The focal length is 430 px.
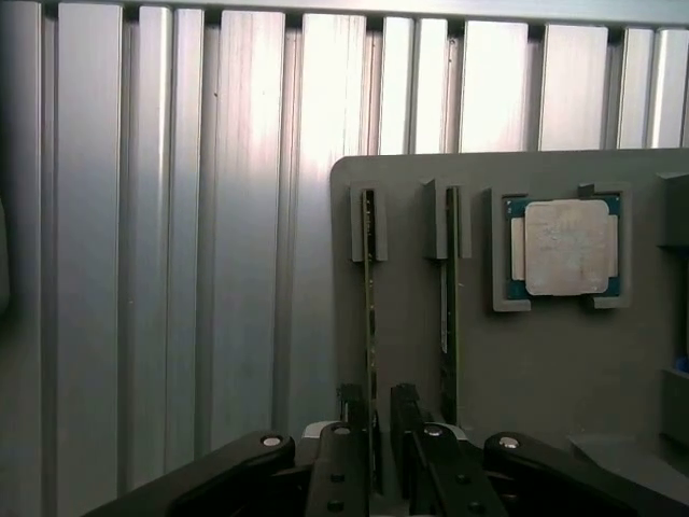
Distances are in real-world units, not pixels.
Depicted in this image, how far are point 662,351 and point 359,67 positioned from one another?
205 mm

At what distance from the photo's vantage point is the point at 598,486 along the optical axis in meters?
0.079

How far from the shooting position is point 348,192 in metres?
0.203

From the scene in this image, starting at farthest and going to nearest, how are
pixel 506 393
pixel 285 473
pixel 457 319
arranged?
pixel 506 393, pixel 457 319, pixel 285 473

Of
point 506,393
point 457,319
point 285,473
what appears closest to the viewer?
point 285,473

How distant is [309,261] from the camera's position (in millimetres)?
210

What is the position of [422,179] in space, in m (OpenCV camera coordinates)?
(0.038, -0.041, 0.203)

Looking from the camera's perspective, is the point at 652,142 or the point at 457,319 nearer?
the point at 457,319

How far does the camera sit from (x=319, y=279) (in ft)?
0.691

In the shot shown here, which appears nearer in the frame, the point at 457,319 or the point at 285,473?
the point at 285,473

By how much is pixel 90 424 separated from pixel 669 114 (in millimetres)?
332

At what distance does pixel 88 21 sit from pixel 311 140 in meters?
0.124

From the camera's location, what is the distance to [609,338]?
0.206 meters

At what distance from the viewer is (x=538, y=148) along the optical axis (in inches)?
8.21

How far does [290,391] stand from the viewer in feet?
0.701

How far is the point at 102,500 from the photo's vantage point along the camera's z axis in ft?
0.713

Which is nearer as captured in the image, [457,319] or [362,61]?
[457,319]

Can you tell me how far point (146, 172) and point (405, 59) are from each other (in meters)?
0.140

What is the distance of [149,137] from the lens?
20.9cm

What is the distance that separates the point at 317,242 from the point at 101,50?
143 millimetres

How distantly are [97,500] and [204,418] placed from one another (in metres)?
0.071

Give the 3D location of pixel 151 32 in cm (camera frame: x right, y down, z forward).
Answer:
(-9.5, -11.4, 20.7)

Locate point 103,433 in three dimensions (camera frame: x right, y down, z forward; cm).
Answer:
(-12.3, 8.7, 21.5)
